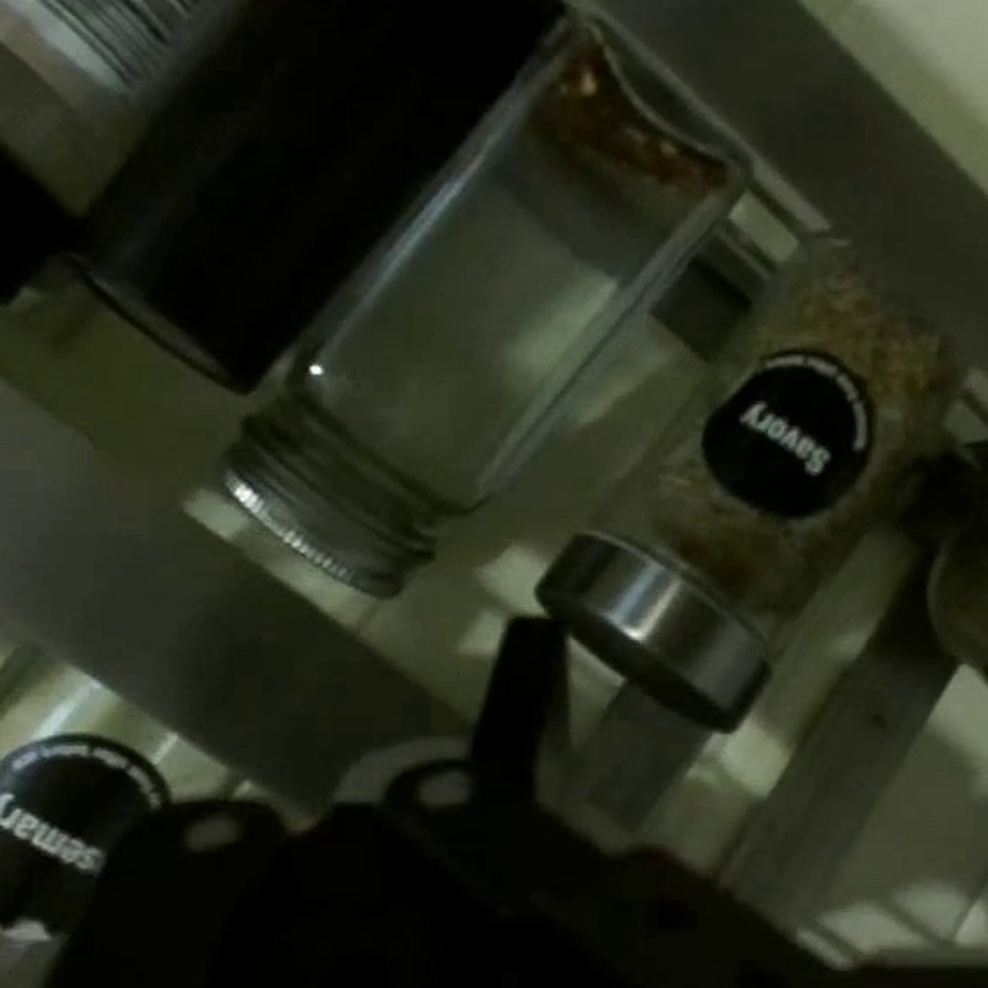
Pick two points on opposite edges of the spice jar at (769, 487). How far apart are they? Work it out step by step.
True span ≈ 4.0 cm
Edge pixels: (682, 420), (852, 551)
Span in pixels = √((852 - 682)² + (551 - 420)²) = 215 px
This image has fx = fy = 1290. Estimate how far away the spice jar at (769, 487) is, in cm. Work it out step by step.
Distance = focal length · true span / span in pixels = 1290 · 4.0 / 215 = 24.0 cm
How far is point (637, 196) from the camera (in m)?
0.23
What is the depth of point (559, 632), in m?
0.15
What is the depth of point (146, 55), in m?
0.22
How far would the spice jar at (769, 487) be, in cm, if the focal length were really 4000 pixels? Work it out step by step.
Distance = focal length · true span / span in pixels = 4000 · 4.0 / 215 = 74.4 cm
